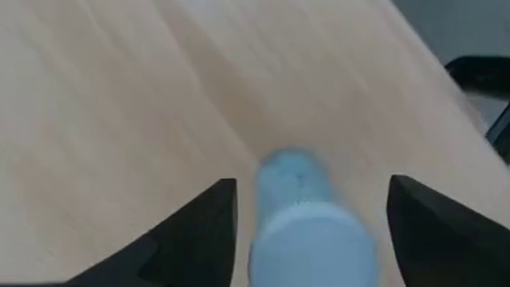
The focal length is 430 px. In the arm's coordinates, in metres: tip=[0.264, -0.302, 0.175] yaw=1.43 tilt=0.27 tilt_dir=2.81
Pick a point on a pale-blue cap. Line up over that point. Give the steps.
Pale-blue cap: at (307, 253)
Going straight down, the gripper lands at: (314, 196)
Error right in the image ≈ -0.006 m
Error up in the image ≈ -0.003 m
Image right, in the arm's axes = (cos(yaw), sin(yaw)) = (cos(1.43), sin(1.43)) = (0.140, 0.990)
Image up, in the arm's axes = (-sin(yaw), cos(yaw)) = (-0.990, 0.140)
Move = error right × image right + error up × image up = -0.006 × (0.140, 0.990) + (-0.003) × (-0.990, 0.140) = (0.002, -0.006) m
New position = tip + move = (0.264, -0.302) + (0.002, -0.006) = (0.266, -0.308) m
Distance to move = √(0.002² + (-0.006)²) = 0.006 m
Lined up before moving (within 0.02 m)? 0.006 < 0.02, so yes
